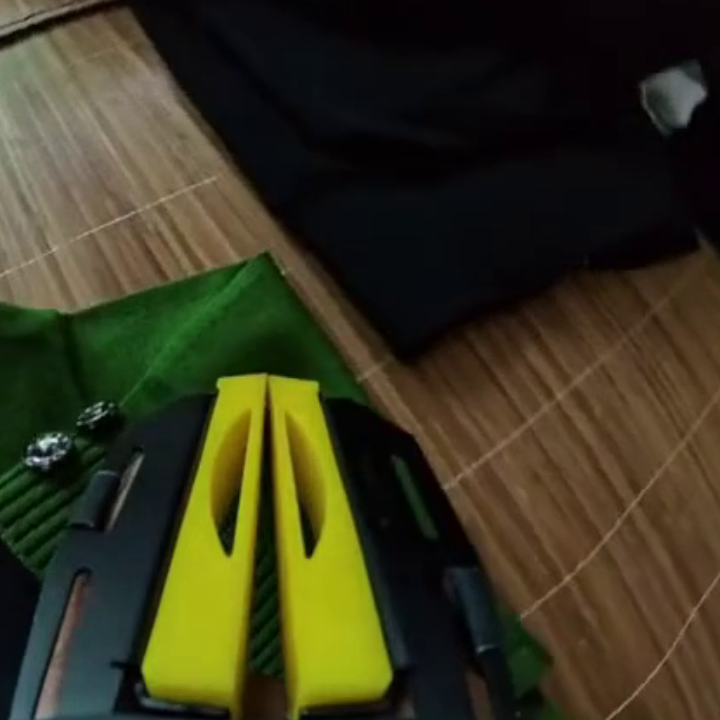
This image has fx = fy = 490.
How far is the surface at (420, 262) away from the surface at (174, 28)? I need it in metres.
Somewhere around 0.221 meters.
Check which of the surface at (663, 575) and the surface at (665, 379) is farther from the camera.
Farther: the surface at (665, 379)
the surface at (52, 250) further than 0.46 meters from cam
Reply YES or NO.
NO
